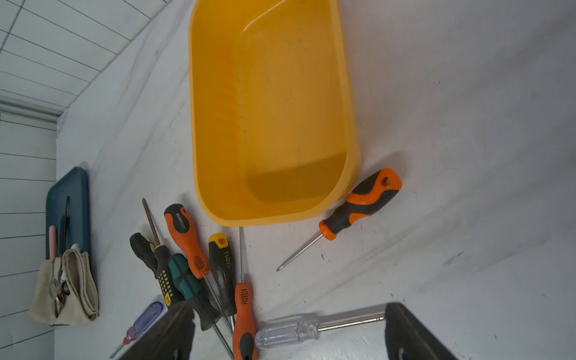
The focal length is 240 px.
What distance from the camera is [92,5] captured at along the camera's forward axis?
17.08 inches

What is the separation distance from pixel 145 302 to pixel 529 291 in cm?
46.3

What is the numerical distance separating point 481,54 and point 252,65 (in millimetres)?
226

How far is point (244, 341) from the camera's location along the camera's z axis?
0.251m

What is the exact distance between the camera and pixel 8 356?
1.781 feet

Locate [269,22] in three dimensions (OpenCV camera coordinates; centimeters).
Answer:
(-2.1, -17.4, 28.5)

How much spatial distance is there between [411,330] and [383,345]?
155mm

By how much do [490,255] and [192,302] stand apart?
0.984ft

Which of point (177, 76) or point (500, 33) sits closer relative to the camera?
point (500, 33)

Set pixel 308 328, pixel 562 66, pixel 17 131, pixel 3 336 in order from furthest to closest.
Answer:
pixel 17 131, pixel 3 336, pixel 308 328, pixel 562 66

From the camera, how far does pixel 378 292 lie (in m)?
0.206

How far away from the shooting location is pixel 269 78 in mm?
281

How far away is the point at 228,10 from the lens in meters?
0.270

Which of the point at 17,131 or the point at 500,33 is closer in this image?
the point at 500,33

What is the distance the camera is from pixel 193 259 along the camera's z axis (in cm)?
30.4

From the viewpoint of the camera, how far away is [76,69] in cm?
54.6

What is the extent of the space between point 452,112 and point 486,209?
0.071 m

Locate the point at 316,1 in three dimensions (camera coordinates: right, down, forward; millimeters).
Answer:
(30, -175, 254)

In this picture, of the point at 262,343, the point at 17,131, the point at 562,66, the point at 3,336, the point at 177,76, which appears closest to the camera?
the point at 562,66

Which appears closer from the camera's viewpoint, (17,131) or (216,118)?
(216,118)

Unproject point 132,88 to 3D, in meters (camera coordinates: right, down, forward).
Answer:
(-0.296, -0.164, 0.463)

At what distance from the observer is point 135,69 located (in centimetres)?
46.2

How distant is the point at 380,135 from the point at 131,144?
43.9cm
